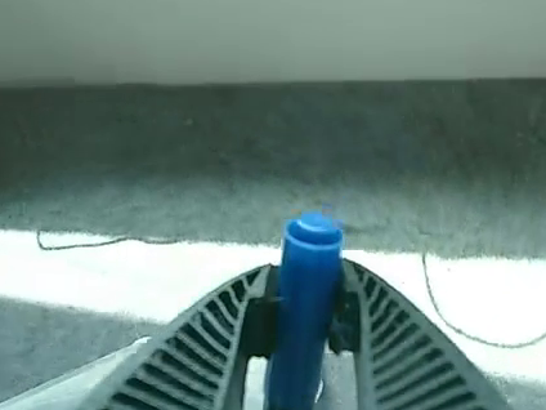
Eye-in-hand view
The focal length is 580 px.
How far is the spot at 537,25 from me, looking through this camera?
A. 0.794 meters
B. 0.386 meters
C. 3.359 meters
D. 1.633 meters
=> B
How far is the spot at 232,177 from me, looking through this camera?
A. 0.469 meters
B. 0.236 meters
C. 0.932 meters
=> A
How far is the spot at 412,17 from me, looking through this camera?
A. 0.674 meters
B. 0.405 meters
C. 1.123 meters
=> B
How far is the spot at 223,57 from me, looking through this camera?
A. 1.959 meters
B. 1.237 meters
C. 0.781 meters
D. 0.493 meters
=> D
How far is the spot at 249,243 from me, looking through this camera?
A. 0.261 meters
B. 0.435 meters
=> B
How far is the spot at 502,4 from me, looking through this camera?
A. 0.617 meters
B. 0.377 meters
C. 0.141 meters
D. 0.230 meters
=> B
